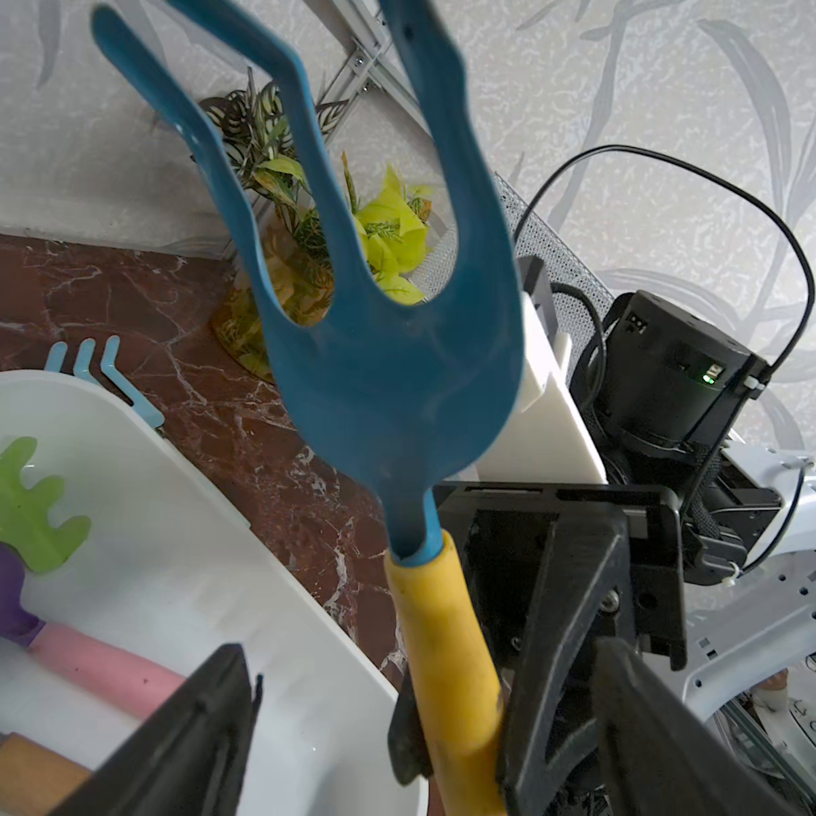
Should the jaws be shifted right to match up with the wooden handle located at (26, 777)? No
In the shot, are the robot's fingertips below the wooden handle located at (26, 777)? No.
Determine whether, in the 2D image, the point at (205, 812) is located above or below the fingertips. Below.
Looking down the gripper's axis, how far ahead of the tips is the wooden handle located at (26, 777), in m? 0.049 m forward.
